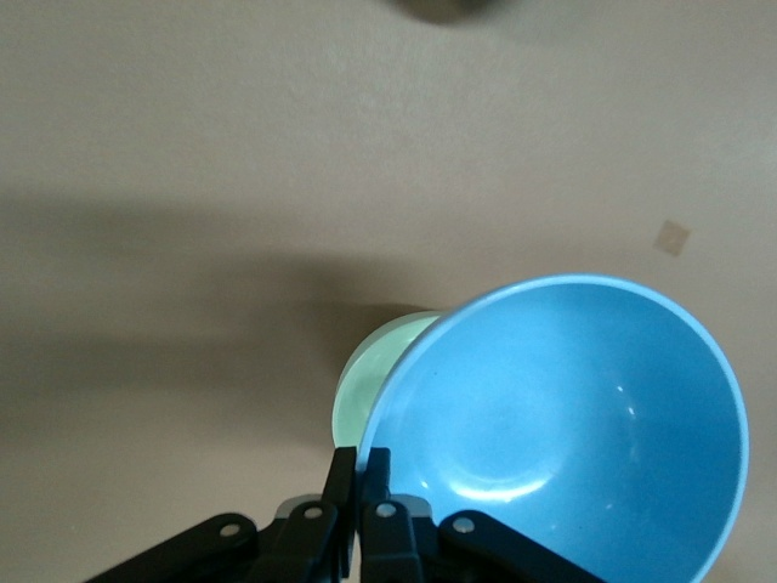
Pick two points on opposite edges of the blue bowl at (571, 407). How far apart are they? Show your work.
Physical size ≈ 11.0 cm
Edge pixels: (403, 357), (746, 475)
Size in pixels = √((746 − 403)² + (475 − 357)²) = 363 px
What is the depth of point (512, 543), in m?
0.102
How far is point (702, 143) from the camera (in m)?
0.360
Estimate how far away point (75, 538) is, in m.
0.327
